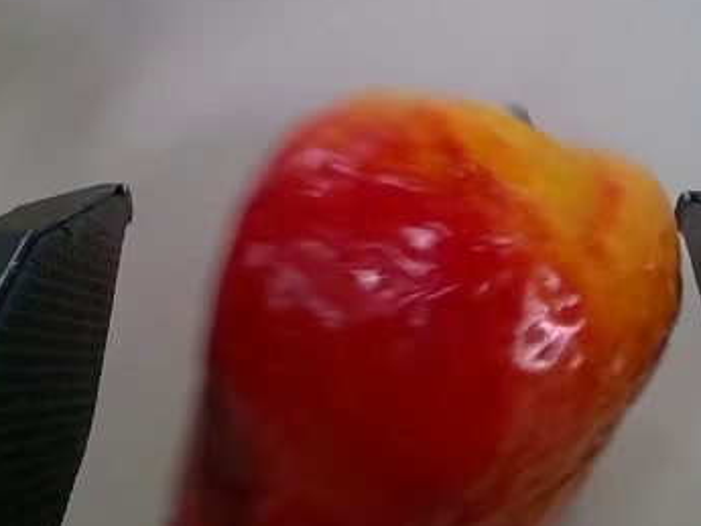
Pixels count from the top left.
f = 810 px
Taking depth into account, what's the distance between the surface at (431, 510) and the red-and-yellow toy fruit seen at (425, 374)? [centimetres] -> approx. 1.4 cm
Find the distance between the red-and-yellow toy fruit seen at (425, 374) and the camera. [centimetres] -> approx. 7.7 cm
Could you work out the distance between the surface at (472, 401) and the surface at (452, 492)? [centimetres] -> approx. 0.9 cm
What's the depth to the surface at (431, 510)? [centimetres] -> approx. 8.0 cm
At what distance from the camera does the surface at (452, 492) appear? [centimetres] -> approx. 7.9 cm
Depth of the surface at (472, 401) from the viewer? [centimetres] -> approx. 7.7 cm
